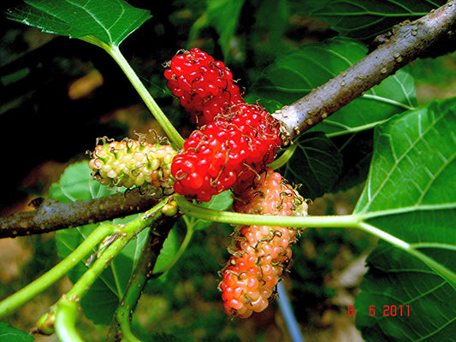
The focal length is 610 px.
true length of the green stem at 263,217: 36 mm.
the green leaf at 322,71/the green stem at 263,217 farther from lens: The green leaf.
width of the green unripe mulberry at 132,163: 9 mm.
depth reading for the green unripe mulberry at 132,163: 123 mm.
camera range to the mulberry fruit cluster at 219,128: 124 mm.
